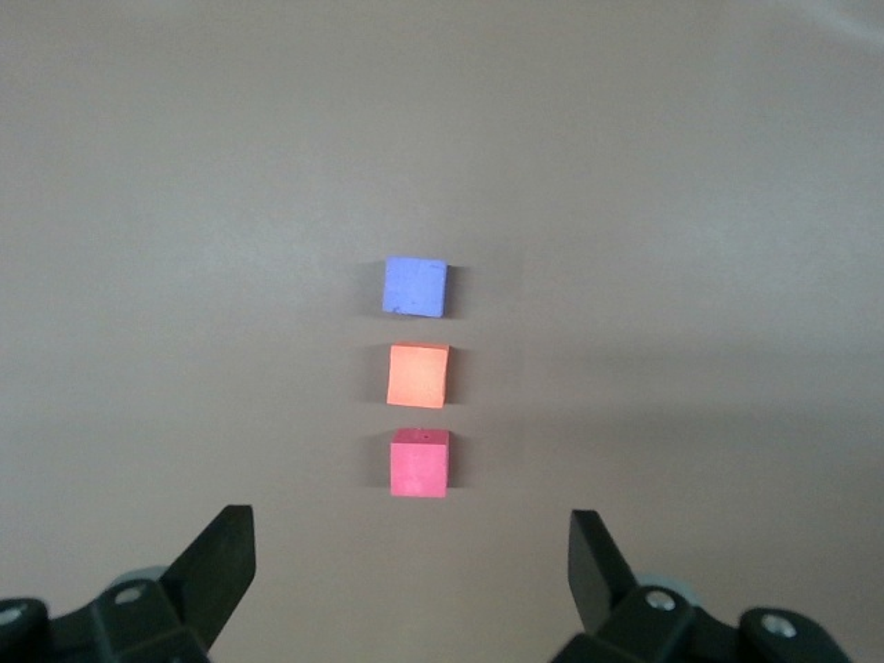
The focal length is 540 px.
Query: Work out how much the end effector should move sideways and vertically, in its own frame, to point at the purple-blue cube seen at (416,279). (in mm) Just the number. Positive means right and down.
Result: [-22, -87]
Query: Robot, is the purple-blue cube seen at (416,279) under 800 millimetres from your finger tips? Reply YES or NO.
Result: YES
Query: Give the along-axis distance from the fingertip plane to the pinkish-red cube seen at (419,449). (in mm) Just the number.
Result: 404
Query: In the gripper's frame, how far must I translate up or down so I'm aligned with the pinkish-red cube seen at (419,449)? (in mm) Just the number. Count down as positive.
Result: 94
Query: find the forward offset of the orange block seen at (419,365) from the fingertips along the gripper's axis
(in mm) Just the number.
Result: 408
